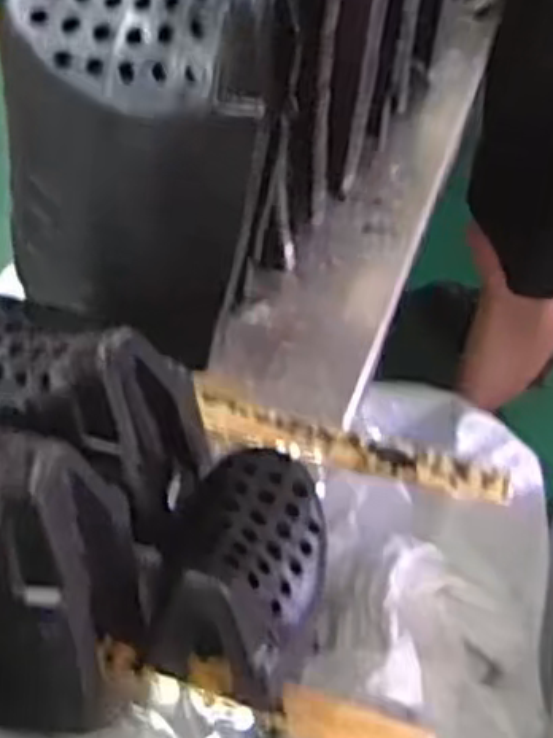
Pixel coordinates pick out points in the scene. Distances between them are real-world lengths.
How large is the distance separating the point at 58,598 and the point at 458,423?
0.854m

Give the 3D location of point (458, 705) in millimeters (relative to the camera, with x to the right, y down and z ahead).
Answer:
(165, 305, 936)

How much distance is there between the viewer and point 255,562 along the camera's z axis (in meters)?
0.463

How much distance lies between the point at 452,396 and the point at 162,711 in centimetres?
80.7

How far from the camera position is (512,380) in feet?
4.052

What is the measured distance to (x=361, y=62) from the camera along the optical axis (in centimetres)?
62.5

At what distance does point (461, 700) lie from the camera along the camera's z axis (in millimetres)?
937

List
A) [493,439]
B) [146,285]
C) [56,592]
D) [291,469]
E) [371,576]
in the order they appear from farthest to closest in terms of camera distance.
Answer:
[493,439] > [371,576] > [146,285] > [291,469] > [56,592]

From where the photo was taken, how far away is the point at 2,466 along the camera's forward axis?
37.9 cm

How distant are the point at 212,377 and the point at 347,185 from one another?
184 mm

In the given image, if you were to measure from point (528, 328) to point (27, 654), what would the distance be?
82.4cm

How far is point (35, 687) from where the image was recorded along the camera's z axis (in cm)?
46.3

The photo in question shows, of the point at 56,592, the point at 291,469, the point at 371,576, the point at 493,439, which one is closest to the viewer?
the point at 56,592

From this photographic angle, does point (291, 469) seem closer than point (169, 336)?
Yes

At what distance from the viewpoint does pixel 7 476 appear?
37.4 centimetres

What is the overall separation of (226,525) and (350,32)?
1.026ft

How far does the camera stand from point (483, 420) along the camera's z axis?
120.8 cm

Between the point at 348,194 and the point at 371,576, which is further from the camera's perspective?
the point at 371,576

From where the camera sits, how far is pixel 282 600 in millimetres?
462

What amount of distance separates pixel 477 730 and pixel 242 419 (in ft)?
1.683

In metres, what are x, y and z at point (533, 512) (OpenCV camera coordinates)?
(0.283, 0.159, 1.142)

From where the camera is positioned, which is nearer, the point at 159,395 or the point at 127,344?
the point at 127,344

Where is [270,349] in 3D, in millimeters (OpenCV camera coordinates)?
(-3, -12, 619)
